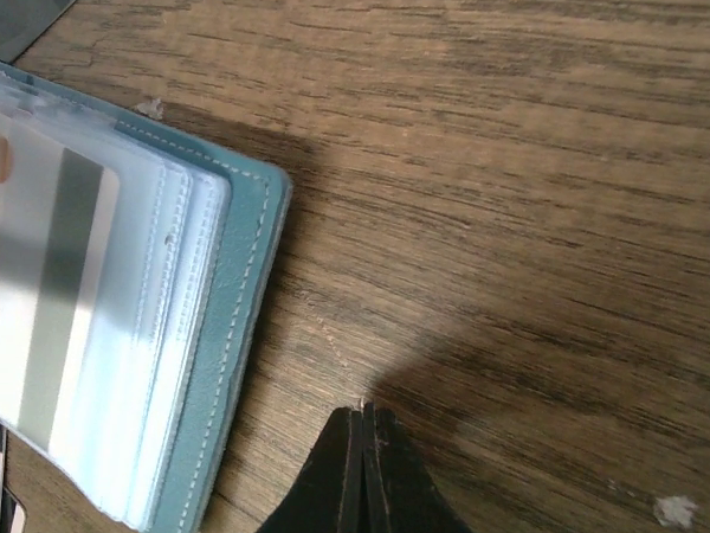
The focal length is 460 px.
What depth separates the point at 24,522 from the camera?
16.2 centimetres

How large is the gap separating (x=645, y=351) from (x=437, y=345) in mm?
35

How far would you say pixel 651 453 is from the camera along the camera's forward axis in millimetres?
76

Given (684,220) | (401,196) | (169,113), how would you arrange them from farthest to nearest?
(169,113), (401,196), (684,220)

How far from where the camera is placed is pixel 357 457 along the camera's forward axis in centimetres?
7.4

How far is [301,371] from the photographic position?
0.105 metres

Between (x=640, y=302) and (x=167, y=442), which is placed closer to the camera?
(x=640, y=302)

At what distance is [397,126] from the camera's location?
91 millimetres

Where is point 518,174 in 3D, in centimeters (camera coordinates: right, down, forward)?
(2.9, -1.6, 8.2)

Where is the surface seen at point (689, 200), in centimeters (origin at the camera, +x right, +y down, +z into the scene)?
(5.2, -1.0, 7.1)

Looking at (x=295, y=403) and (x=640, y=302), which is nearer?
(x=640, y=302)

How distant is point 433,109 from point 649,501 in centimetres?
7.8

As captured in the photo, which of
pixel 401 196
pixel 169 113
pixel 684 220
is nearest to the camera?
pixel 684 220

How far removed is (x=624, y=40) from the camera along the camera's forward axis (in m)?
0.073

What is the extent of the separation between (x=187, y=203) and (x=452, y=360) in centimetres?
6.3

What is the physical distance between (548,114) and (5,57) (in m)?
0.167

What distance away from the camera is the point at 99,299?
0.108 meters

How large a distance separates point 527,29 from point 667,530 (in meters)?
0.087

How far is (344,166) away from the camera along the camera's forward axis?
0.317ft

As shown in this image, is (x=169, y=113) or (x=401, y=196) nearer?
(x=401, y=196)

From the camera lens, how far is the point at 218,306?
0.322ft

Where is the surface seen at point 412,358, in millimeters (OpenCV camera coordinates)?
(12, 19, 93)

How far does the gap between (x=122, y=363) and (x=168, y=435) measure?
0.066 ft
